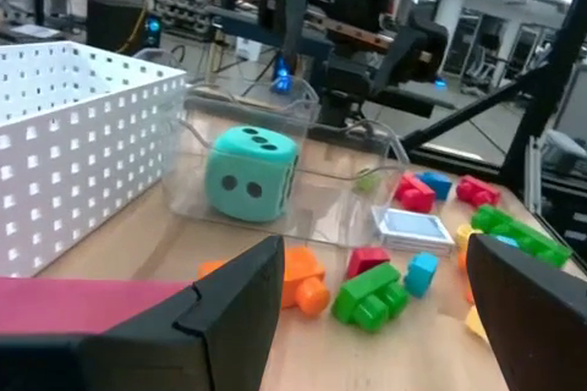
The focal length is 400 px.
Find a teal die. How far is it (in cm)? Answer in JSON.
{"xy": [254, 154], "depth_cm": 39.8}
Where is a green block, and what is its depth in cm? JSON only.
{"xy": [371, 301], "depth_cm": 31.9}
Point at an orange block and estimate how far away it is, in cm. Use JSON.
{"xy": [306, 292], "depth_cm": 31.5}
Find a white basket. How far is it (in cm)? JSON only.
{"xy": [48, 142], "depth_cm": 27.1}
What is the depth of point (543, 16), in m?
3.777
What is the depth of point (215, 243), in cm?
38.0
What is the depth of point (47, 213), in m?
0.286
